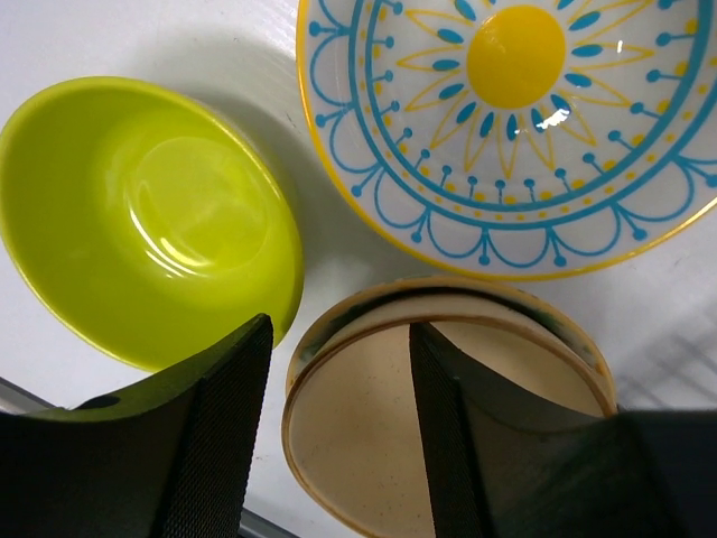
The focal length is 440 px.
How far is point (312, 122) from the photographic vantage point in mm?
121

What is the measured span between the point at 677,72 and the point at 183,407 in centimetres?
15.7

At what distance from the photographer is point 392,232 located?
13.4 cm

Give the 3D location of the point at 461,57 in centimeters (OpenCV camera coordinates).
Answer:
(3.5, -7.2, 14.6)

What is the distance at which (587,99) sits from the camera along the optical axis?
0.14m

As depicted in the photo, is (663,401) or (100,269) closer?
(100,269)

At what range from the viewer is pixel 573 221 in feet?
0.45

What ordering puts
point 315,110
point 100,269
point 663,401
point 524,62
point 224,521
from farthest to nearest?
point 663,401 > point 100,269 > point 524,62 > point 315,110 > point 224,521

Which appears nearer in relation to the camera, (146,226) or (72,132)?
(72,132)

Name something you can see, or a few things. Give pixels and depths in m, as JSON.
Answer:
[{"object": "blue-and-yellow bowl", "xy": [515, 123], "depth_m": 0.153}, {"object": "tan bowl", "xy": [359, 448], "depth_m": 0.173}, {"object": "lime green bowl", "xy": [146, 213], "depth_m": 0.192}]

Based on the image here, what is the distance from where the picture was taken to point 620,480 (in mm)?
36

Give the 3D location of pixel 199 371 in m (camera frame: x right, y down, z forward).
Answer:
(-0.034, 0.021, 0.094)

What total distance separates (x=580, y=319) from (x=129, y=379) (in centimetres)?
24.6

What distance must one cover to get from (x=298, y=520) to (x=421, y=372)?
23.6cm

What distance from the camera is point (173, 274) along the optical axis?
0.20 meters

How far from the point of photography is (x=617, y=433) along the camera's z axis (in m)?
0.04

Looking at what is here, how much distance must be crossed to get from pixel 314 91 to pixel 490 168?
0.07 metres

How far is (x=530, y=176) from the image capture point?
154 millimetres
